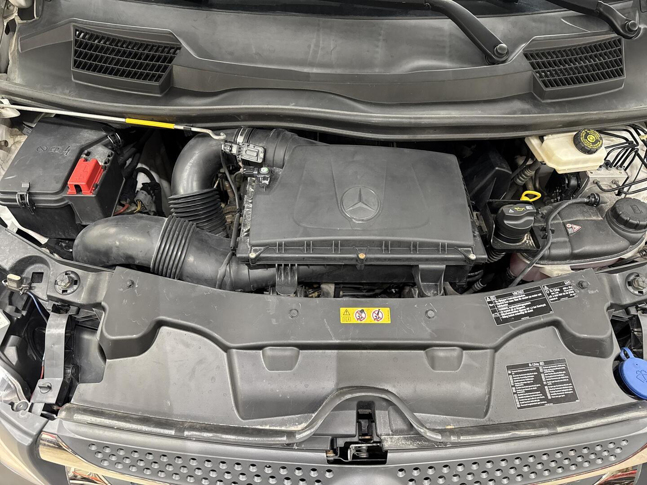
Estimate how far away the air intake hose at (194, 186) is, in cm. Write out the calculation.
Edge pixels: (200, 134), (206, 231)
Real span: about 19.3 cm
Span in the image = sqrt((206 - 200)^2 + (231 - 134)^2) = 97 px
Focal length: about 450 px
Distance from the camera = focal length * real span / span in the image = 450 * 19.3 / 97 = 89.5 cm
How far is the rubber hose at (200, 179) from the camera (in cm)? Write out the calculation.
Edge pixels: (201, 134), (208, 231)
Real span: about 19.4 cm
Span in the image = sqrt((208 - 201)^2 + (231 - 134)^2) = 97 px
Distance from the camera = focal length * real span / span in the image = 450 * 19.4 / 97 = 90.0 cm
